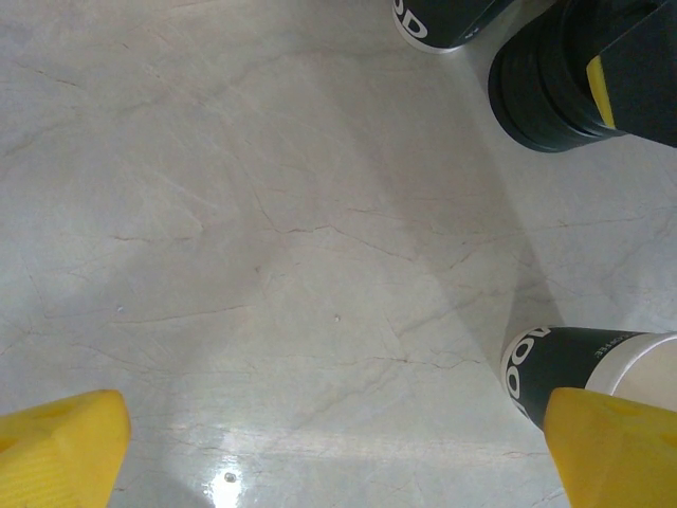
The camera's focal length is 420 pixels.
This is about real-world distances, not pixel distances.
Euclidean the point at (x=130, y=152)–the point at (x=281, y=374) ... 0.172 m.
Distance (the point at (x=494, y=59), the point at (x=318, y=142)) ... 0.136 m.
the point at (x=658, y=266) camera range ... 0.299 m.
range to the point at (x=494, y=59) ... 0.286 m.
